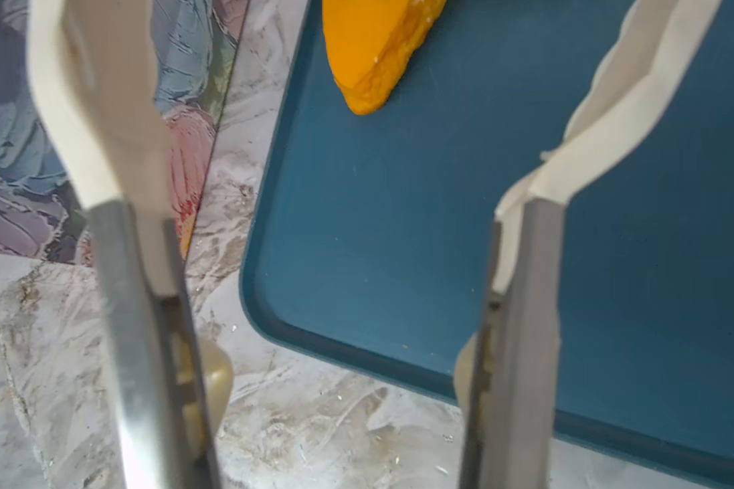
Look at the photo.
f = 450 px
Question: How deep is the dark-blue tray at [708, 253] relative to the fingertips, in the gripper's pointing direction? Tell me briefly.
Answer: Looks like 0.103 m.

Question: If the gripper were to line up with the dark-blue tray, would it shift left or right? Tell me briefly.
Answer: Should be right.

